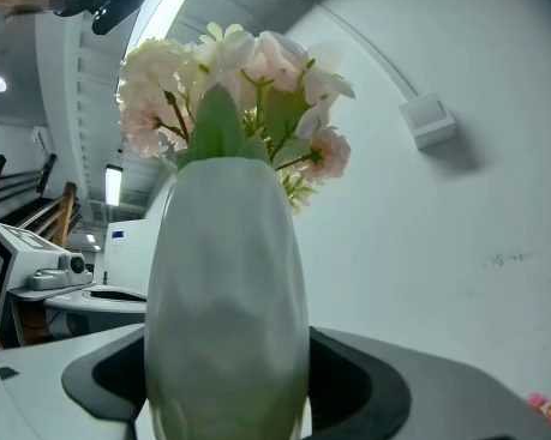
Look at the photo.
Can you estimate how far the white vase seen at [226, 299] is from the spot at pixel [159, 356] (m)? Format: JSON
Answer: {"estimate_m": 0.039}
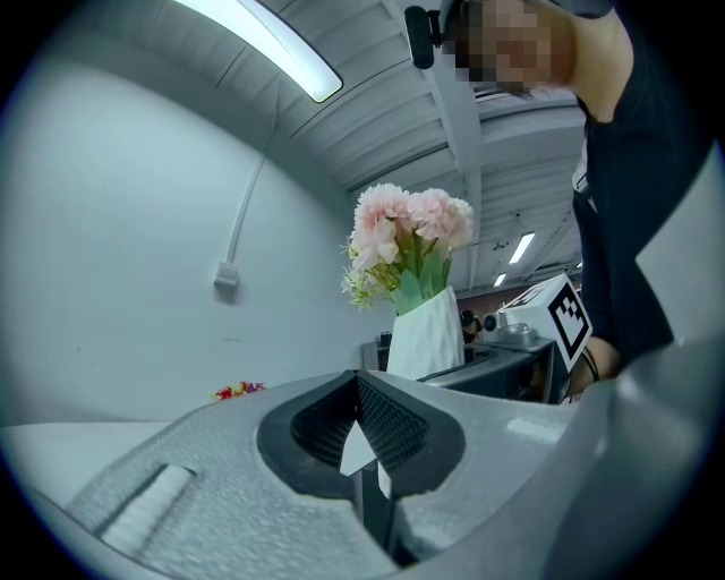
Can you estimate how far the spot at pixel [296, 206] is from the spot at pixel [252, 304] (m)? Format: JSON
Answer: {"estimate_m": 0.755}
